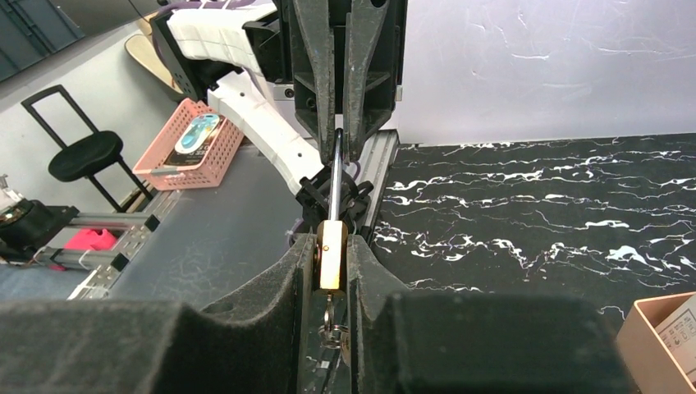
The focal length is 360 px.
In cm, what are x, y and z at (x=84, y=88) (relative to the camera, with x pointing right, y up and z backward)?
(-149.2, 63.4, -198.4)

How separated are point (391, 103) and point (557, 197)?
469mm

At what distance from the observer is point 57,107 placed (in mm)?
1762

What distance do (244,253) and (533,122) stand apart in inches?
24.12

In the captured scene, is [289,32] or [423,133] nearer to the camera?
[289,32]

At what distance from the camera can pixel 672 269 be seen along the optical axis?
1.436ft

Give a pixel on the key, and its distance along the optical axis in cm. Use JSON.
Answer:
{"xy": [336, 176], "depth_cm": 15.4}

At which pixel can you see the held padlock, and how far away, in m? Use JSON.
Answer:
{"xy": [331, 256], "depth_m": 0.132}

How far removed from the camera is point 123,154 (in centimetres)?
219.6

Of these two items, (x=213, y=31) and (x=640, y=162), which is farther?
(x=640, y=162)

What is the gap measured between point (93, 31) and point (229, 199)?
0.51m

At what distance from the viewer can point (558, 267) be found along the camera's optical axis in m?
0.48

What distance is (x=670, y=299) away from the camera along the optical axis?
0.34m

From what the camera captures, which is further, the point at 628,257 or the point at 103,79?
the point at 103,79

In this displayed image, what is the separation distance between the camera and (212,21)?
0.38 m

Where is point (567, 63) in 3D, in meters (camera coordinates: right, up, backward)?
(0.376, 0.235, -0.605)

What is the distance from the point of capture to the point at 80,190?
1945mm

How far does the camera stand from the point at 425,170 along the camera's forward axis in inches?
27.26

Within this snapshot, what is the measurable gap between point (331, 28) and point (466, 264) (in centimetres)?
43.1
